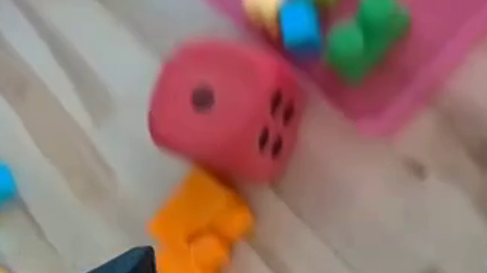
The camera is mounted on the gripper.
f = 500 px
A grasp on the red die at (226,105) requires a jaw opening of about 105 millimeters.
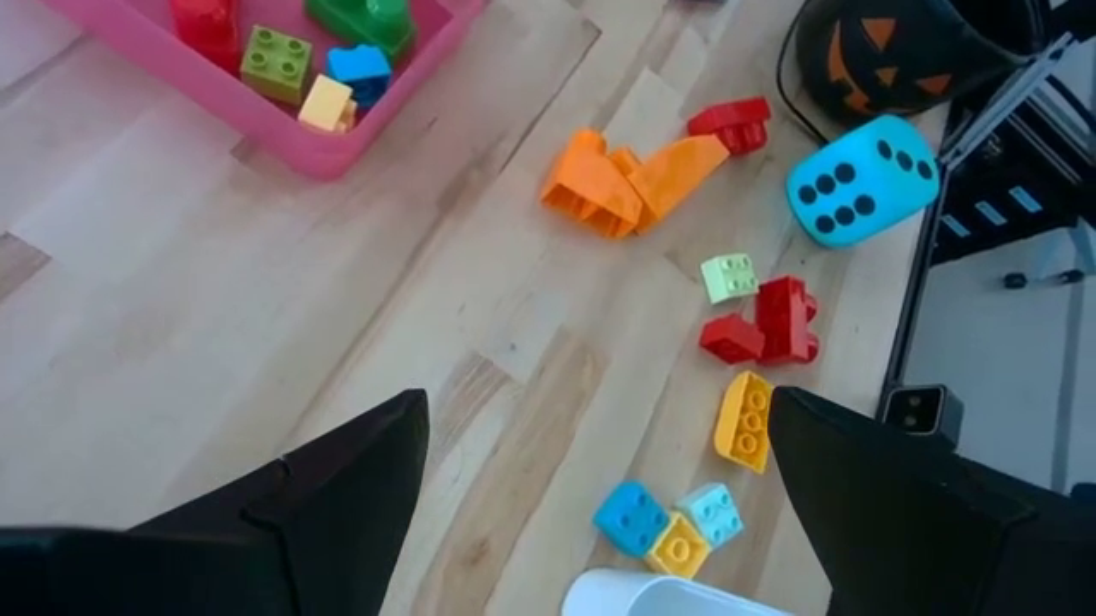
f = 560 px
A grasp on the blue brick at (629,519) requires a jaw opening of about 37 millimeters.
